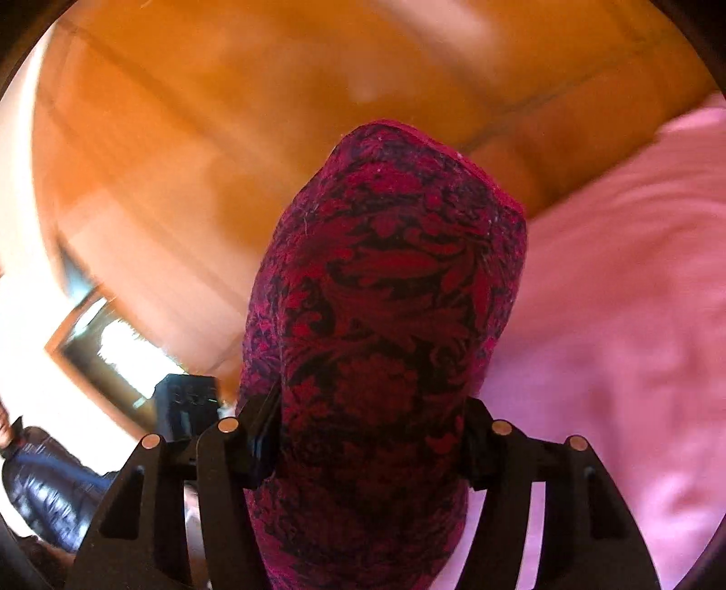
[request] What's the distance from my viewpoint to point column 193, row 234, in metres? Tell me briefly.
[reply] From the viewpoint of this photo, point column 193, row 234 is 0.594 metres away.
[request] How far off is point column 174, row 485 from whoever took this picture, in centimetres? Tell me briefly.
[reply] The camera is separated from point column 174, row 485 by 5.7 centimetres.
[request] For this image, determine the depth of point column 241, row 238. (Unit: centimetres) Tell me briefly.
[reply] Measured from the camera, point column 241, row 238 is 58.8 centimetres away.
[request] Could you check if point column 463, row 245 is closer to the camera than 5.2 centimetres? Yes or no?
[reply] no
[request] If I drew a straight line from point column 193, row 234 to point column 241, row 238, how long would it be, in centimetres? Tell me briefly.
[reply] Point column 193, row 234 and point column 241, row 238 are 14.3 centimetres apart.
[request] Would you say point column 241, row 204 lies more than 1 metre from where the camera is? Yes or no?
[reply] no
